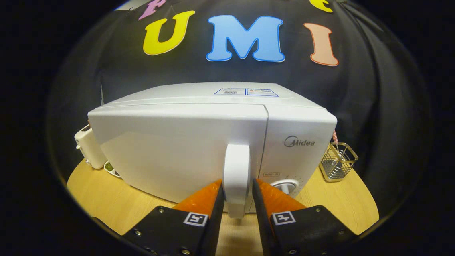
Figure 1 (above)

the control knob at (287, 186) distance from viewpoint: 130 mm
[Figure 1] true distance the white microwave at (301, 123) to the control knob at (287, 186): 91 mm
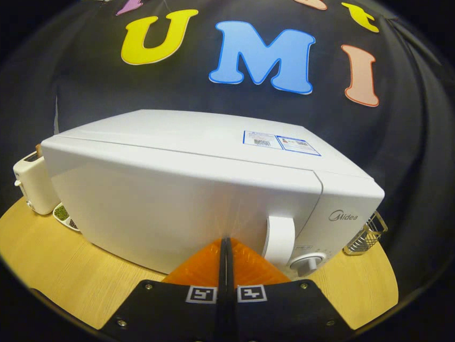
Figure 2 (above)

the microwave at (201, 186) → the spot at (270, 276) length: 78 mm
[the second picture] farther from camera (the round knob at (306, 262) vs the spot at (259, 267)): The round knob at (306, 262)
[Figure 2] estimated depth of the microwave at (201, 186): 112 mm
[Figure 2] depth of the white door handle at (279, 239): 107 mm
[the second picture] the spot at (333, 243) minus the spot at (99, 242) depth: -66 mm
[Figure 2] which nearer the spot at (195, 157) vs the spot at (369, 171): The spot at (195, 157)
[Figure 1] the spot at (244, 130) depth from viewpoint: 103 mm
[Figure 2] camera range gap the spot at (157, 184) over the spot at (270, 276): 33 mm
